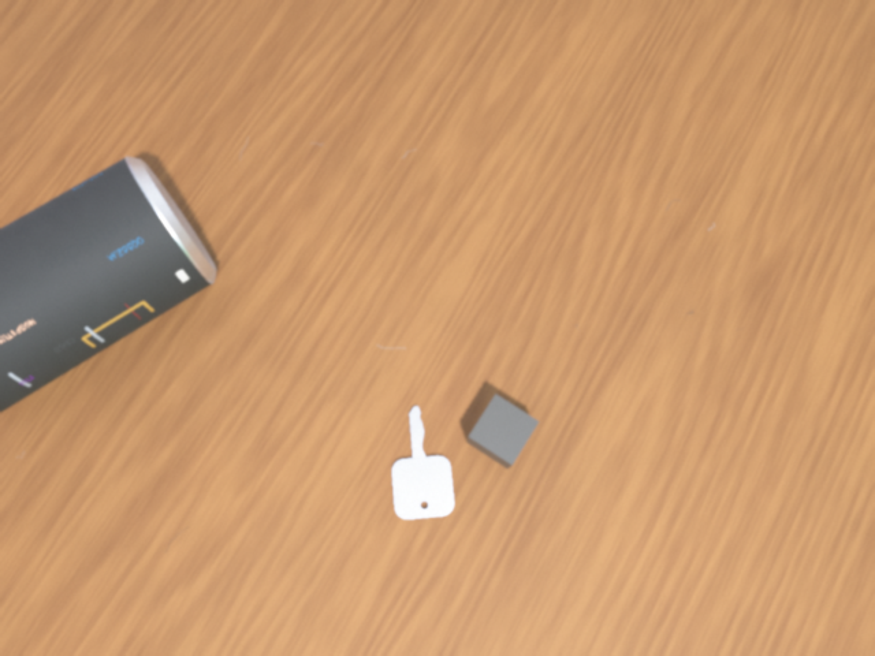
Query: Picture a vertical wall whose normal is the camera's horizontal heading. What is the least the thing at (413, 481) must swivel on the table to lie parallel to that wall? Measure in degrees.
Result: 85
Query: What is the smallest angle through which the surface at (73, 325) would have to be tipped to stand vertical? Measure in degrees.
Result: 32
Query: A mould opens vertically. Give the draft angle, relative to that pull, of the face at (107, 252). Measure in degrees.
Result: 65
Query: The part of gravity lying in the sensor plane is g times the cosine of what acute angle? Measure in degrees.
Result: 75
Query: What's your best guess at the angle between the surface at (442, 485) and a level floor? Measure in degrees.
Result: 0
